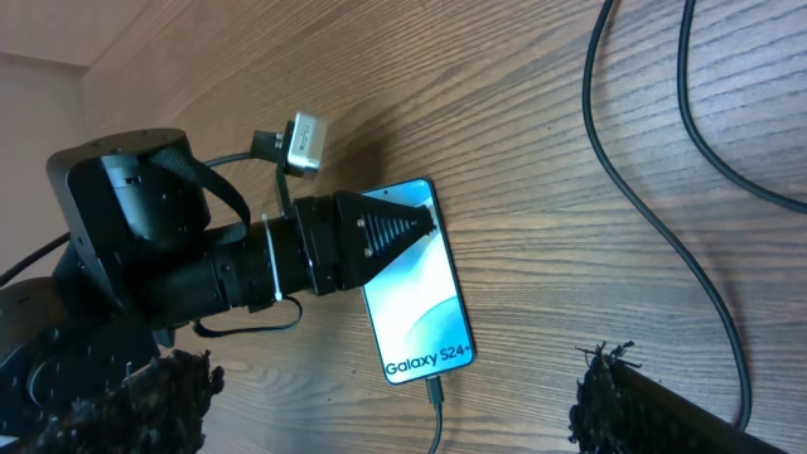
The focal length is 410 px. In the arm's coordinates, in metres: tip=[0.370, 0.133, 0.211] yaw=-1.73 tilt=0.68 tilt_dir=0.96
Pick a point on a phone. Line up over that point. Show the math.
Phone: pixel (412, 298)
Going straight down, the gripper lands at: (596, 237)
Gap right in the picture: about -0.132 m
Gap up in the picture: about -0.062 m
Picture right, in the arm's axes = (cos(yaw), sin(yaw)) = (cos(-1.73), sin(-1.73)) = (-0.159, -0.987)
Picture up, in the arm's axes = (-sin(yaw), cos(yaw)) = (0.987, -0.159)
Move = gap right * picture right + gap up * picture up = -0.132 * (-0.159, -0.987) + (-0.062) * (0.987, -0.159) = (-0.040, 0.140) m
Target = tip + move = (0.370, 0.133) + (-0.040, 0.140) = (0.330, 0.273) m
Distance to move = sqrt((-0.040)^2 + 0.140^2) = 0.146 m
Already lined up (within 0.02 m)? 0.146 >= 0.02, so no
